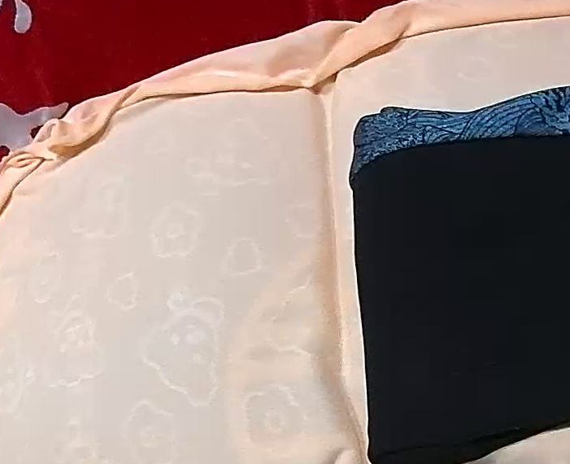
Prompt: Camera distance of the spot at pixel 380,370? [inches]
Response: 10.2 inches.

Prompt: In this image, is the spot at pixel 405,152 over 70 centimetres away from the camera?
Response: No.

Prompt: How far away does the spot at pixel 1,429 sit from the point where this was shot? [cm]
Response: 41.7 centimetres.

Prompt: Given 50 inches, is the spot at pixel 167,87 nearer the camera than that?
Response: Yes.

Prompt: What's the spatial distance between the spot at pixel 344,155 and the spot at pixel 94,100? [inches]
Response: 11.8 inches.

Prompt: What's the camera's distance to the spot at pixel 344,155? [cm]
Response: 43.2 centimetres.

